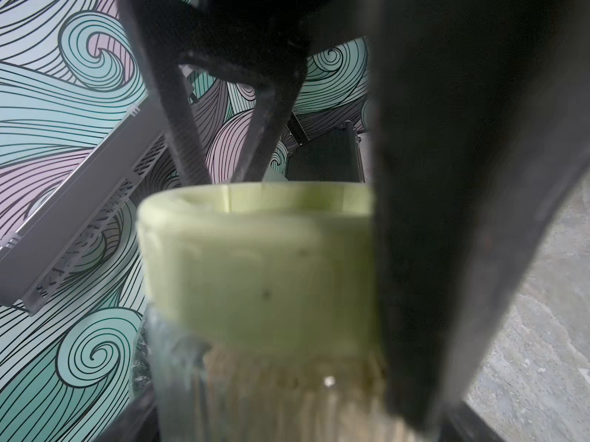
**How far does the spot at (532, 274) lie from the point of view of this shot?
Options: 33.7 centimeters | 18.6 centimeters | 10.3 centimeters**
33.7 centimeters

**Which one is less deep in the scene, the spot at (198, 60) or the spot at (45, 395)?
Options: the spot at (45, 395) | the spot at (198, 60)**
the spot at (198, 60)

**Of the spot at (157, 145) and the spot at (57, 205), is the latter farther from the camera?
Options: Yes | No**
No

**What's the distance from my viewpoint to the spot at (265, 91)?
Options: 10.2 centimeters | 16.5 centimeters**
10.2 centimeters

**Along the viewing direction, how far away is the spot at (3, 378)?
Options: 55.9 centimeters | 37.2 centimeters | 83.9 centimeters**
37.2 centimeters

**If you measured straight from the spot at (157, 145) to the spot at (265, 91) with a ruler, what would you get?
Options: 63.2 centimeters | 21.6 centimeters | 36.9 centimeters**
36.9 centimeters

